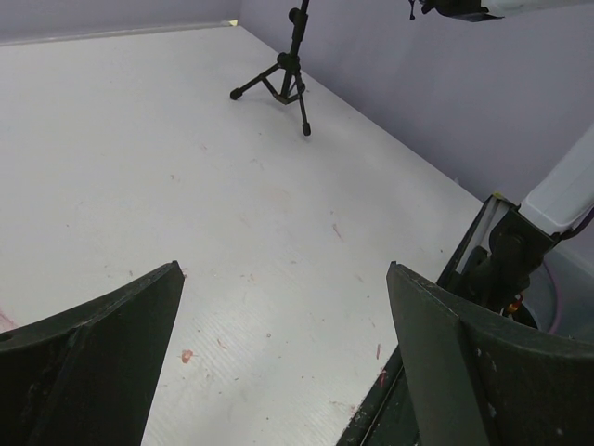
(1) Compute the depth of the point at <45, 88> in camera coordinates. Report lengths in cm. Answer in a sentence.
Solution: It's about 51.2 cm away.
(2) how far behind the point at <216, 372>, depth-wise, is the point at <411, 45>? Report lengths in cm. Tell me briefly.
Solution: by 37.2 cm
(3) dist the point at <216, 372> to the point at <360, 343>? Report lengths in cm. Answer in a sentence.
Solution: My estimate is 16.8 cm.
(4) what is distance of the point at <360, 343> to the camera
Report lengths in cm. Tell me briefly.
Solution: Somewhere near 42.1 cm.
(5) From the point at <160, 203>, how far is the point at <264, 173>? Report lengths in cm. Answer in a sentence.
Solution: That's roughly 16.9 cm.
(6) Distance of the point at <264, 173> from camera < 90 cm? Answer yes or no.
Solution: yes
